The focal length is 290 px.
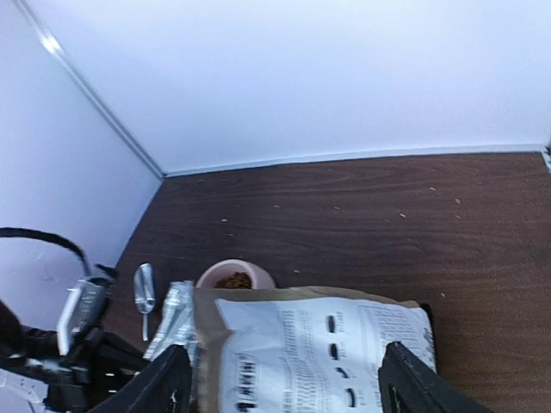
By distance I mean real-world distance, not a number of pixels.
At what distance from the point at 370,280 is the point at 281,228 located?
0.216 meters

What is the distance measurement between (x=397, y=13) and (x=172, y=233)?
70.5 cm

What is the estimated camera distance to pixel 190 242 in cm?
67.5

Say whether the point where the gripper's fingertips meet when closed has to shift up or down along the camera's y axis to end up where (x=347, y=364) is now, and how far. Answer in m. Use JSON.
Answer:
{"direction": "down", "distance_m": 0.079}

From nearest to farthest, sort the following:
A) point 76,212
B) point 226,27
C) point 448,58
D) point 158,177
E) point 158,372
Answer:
point 158,372
point 448,58
point 226,27
point 76,212
point 158,177

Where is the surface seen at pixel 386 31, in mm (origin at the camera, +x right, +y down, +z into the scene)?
(190, -308, 433)

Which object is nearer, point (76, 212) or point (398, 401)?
point (398, 401)

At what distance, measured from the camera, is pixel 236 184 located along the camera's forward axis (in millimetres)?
741

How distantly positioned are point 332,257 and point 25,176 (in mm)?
803

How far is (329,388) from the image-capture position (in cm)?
19.0

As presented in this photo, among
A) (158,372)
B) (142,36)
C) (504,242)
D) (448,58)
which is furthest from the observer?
(142,36)

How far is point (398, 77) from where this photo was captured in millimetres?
497

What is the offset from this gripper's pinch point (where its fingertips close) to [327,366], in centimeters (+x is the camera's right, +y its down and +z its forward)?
(3.7, 7.5, 11.6)

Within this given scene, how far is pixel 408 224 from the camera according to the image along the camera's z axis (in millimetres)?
487

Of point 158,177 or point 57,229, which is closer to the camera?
point 57,229

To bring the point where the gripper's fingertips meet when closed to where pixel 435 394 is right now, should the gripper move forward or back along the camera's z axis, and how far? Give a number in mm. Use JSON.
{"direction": "back", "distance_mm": 36}

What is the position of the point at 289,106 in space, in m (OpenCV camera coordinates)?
(0.022, -0.223, 0.637)

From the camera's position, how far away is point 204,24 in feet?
1.699

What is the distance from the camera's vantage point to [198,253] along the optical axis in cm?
64.3

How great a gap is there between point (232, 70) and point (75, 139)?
0.531m

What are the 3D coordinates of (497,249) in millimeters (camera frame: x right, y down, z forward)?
(357, 74, 385)

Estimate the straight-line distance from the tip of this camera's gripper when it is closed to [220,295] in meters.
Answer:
0.150

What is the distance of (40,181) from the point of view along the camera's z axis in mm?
620

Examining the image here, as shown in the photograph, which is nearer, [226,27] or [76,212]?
[226,27]

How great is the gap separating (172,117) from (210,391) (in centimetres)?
76.5

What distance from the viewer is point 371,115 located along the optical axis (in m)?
0.589

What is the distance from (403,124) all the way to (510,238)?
1.067 feet
